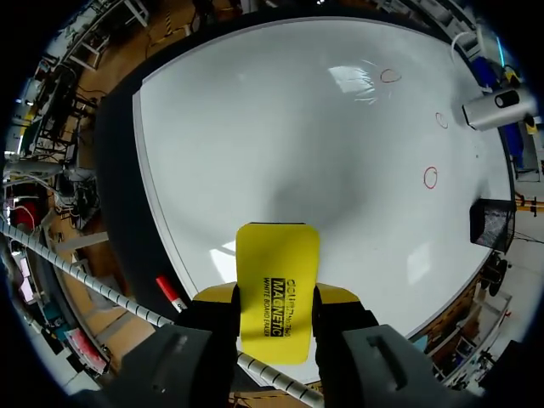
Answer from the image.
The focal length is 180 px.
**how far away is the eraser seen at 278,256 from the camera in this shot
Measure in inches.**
Around 3.7 in.

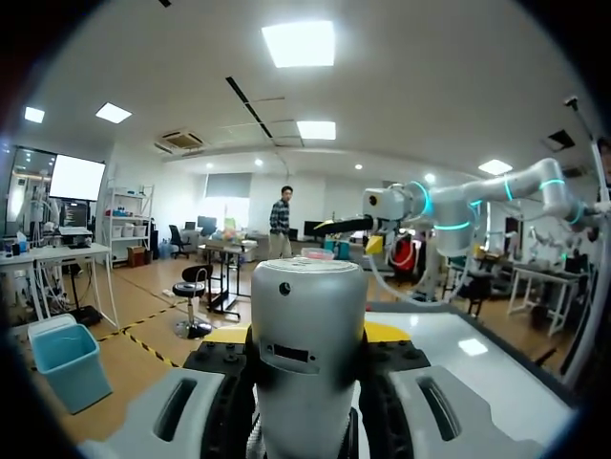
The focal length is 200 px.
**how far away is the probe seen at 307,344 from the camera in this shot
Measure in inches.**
Around 2.7 in.

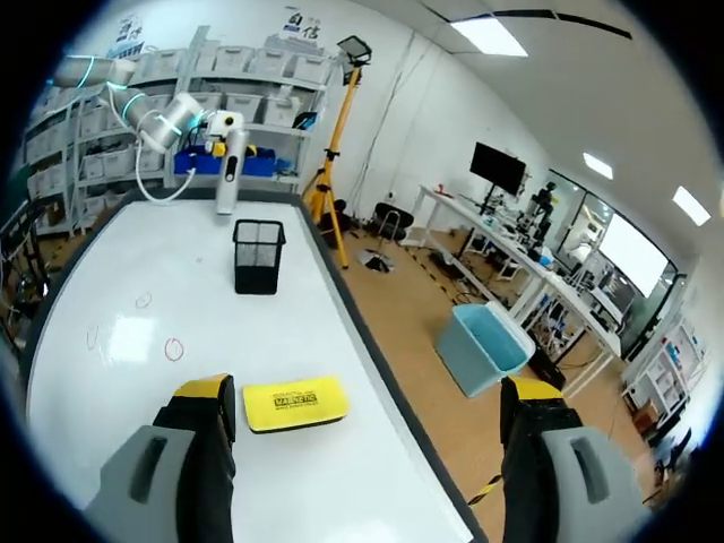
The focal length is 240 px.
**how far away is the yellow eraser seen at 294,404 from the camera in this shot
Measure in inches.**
Around 8.3 in.

